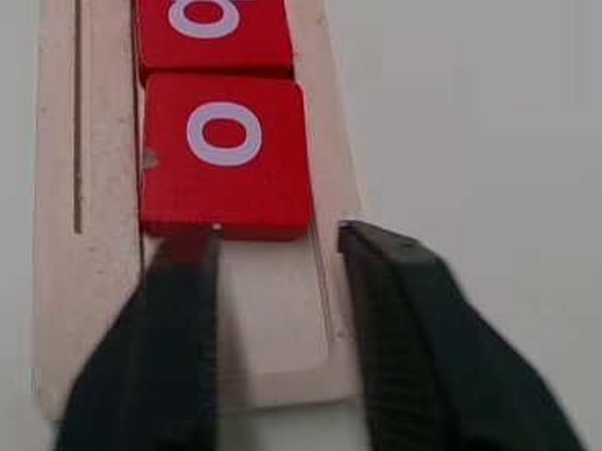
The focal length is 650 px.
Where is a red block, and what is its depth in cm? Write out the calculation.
Pixel: (227, 159)
Edge pixels: (142, 153), (306, 160)
Size in pixels = √((306 − 142)² + (160 − 153)²) = 164 px
Real size ≈ 3.1 cm
Depth = focal length × real size ÷ size in pixels = 650 × 3.1 ÷ 164 = 12.3 cm
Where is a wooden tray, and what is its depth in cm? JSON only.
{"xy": [284, 297], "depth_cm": 11.4}
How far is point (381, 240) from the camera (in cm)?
9.4
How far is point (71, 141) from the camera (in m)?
0.128
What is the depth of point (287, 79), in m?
0.137
